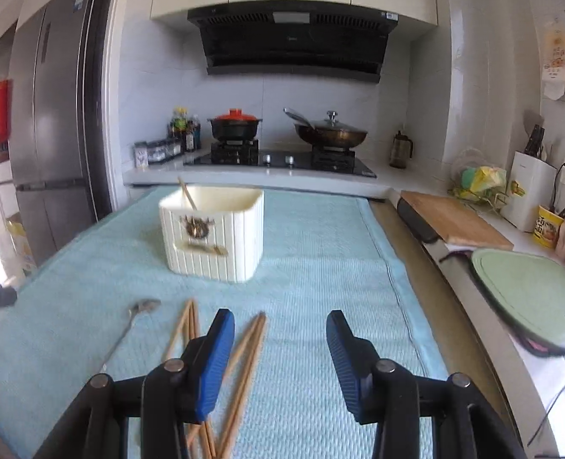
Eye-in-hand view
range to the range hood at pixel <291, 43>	100 centimeters
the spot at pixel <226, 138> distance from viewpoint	108 centimeters
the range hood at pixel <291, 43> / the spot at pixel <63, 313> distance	129 centimeters
